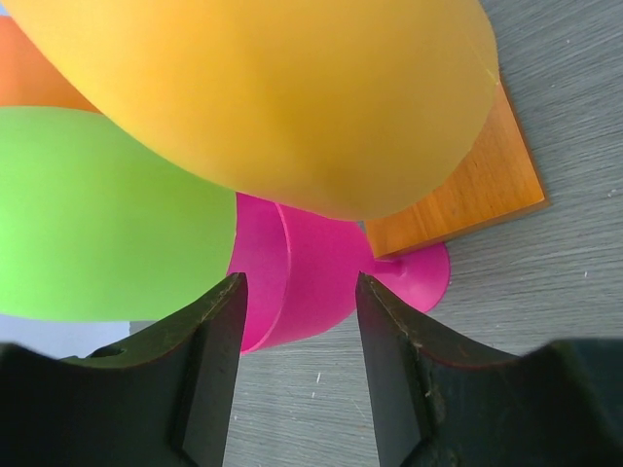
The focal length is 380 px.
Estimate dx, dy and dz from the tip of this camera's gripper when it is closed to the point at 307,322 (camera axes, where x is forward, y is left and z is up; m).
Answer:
(0.024, -0.003, -0.020)

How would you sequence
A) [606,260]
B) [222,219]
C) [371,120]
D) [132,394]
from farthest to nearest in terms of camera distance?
[606,260], [222,219], [371,120], [132,394]

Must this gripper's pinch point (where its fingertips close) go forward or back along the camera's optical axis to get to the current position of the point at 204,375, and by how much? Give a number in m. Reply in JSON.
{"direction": "back", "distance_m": 0.059}

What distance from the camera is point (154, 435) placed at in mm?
65

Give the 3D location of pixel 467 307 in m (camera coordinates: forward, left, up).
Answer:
(0.262, -0.111, -0.048)

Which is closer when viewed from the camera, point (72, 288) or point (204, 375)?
point (204, 375)

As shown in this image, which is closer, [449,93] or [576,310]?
[449,93]

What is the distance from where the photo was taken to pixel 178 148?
8.1cm

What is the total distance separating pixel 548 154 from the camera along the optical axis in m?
0.237

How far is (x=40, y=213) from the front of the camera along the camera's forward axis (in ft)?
0.365

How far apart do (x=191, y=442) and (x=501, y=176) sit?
22.4 centimetres

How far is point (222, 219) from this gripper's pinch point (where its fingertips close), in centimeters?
3.9

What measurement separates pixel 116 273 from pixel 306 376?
0.861 feet

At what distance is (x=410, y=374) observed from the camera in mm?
75

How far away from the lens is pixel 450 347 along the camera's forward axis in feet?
0.250

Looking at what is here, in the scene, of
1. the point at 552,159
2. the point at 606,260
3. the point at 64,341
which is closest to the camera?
the point at 606,260

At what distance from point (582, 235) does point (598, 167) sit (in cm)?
4.0

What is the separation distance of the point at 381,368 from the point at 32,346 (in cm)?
64.4

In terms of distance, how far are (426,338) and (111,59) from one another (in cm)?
8.3

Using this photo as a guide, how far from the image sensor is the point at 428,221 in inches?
10.35

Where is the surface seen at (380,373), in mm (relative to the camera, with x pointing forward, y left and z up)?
(105, -20, -37)

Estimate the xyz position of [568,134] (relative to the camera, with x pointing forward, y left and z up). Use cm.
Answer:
(23.1, -16.0, 6.3)

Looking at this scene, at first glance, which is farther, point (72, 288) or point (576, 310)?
point (576, 310)

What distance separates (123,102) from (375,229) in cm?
23.7

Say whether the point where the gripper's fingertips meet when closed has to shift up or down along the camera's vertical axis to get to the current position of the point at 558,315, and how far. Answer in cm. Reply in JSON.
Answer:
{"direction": "down", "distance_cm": 2.9}

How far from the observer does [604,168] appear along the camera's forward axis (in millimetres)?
217

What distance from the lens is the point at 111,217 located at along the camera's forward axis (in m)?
0.121
